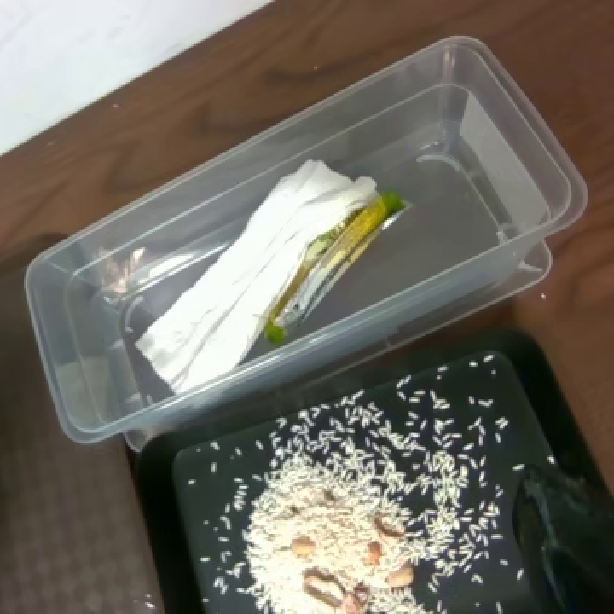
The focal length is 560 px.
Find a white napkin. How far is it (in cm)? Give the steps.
Position in the image: (195, 343)
Edges: (163, 379), (343, 176)
Apparent span = sqrt((343 - 163)**2 + (379 - 176)**2) = 271 px
Physical span ~ 19.6 cm
Depth = focal length * physical span / apparent span = 560 * 19.6 / 271 = 40.5 cm
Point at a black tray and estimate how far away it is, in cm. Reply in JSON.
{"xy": [509, 381], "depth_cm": 35.7}
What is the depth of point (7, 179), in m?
0.530
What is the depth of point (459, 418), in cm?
36.0
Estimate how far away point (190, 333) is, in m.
0.415
